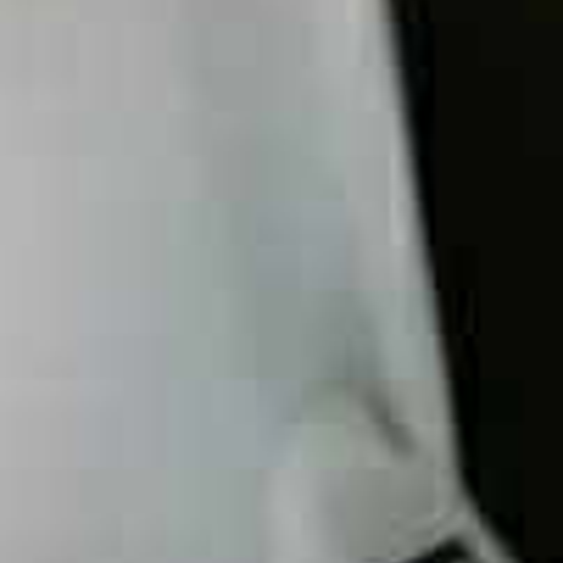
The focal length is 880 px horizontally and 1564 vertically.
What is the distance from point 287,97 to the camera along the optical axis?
0.201 m

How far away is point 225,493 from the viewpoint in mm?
212

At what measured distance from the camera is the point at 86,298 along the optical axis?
0.193 meters

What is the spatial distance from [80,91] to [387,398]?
8.3 centimetres

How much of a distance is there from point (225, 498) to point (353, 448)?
0.033 meters

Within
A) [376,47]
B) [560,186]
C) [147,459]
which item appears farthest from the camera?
[560,186]

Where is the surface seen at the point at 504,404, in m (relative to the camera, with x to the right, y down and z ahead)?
(0.063, 0.019, 0.245)

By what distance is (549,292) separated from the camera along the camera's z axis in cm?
24.4

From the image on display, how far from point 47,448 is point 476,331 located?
11.3cm

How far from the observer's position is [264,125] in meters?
0.200

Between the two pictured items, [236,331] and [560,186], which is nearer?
[236,331]

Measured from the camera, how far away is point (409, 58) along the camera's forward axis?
8.50 inches

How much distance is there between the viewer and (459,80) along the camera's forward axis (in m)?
0.222

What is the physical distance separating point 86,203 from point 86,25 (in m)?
0.021

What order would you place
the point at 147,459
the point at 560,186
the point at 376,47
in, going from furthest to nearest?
the point at 560,186 → the point at 147,459 → the point at 376,47

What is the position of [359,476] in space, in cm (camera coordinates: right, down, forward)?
(1.7, 2.4, 19.4)

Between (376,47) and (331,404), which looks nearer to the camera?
(376,47)

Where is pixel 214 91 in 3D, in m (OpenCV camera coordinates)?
(-0.014, -0.023, 0.195)

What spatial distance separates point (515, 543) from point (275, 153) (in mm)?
107

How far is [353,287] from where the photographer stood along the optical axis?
0.215m

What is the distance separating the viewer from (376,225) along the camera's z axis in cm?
20.4

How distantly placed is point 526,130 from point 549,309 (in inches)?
1.26
